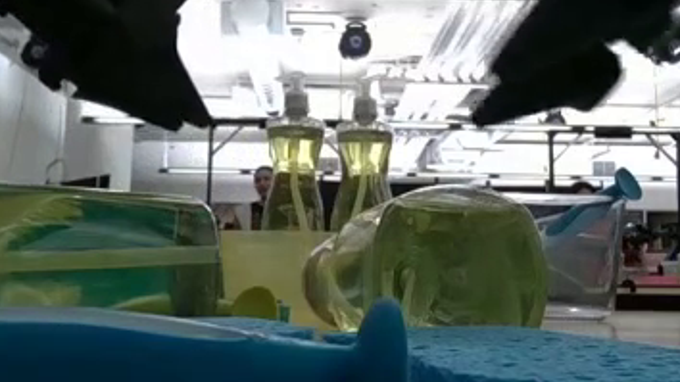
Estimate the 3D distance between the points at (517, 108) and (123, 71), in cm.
23.0
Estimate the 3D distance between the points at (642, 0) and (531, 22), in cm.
4.5
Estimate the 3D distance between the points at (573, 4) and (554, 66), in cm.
7.6
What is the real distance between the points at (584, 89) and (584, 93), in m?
0.002
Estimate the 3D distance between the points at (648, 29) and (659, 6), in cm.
7.0
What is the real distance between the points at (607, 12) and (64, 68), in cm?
35.3
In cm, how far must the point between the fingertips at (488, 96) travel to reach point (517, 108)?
3.6
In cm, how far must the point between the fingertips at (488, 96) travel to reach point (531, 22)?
4.4
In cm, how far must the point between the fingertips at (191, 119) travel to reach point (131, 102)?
4.6
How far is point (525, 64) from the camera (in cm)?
27.8
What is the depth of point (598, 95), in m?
0.369
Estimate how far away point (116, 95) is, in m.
0.459
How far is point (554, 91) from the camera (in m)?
0.343
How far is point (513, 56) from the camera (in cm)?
27.9
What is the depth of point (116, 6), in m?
0.341
